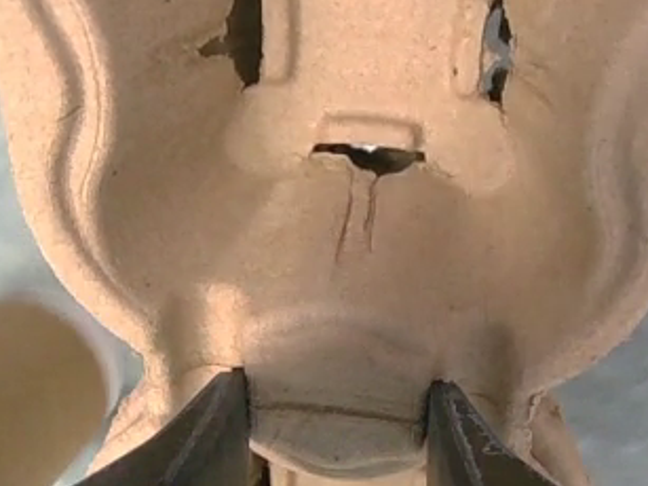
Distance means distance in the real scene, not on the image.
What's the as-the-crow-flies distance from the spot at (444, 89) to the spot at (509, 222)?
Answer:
2.9 cm
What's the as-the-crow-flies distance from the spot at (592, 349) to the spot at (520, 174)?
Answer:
3.6 cm
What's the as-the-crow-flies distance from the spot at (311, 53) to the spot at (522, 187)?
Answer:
4.8 cm
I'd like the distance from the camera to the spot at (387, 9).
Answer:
15.5 cm
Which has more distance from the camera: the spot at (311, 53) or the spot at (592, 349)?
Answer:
the spot at (311, 53)
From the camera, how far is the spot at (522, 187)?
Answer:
14.9 cm
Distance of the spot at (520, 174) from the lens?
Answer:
15.0 cm
